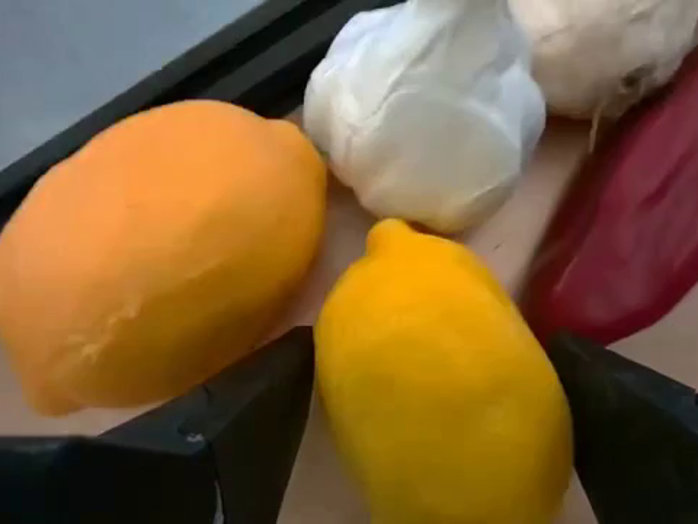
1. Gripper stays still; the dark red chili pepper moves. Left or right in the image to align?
left
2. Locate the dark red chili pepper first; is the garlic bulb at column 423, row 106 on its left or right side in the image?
left
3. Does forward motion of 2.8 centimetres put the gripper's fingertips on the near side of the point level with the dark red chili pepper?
no
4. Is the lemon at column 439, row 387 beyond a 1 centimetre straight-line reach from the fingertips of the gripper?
yes
